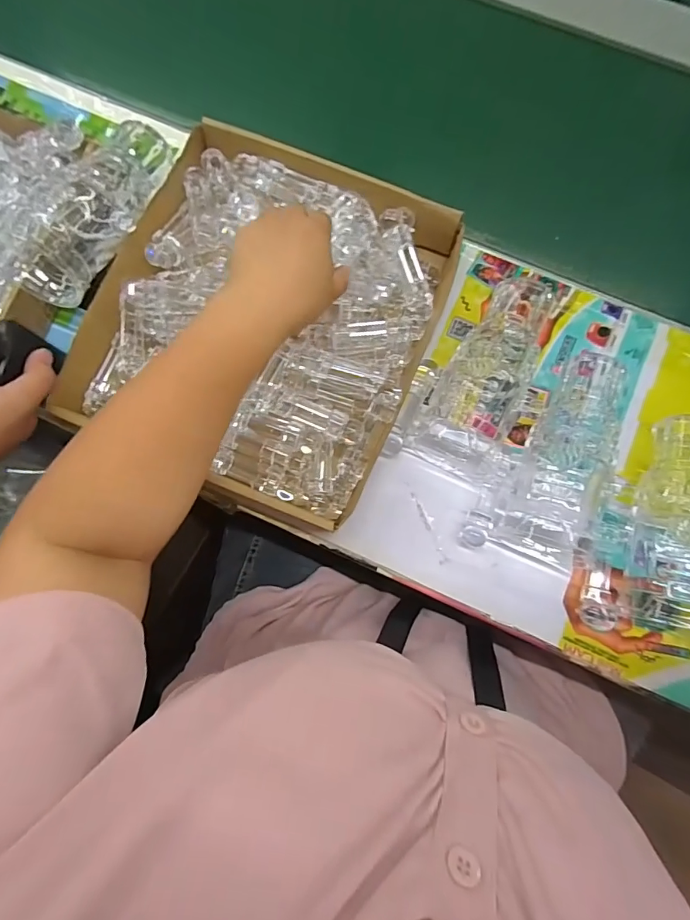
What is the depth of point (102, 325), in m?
0.39
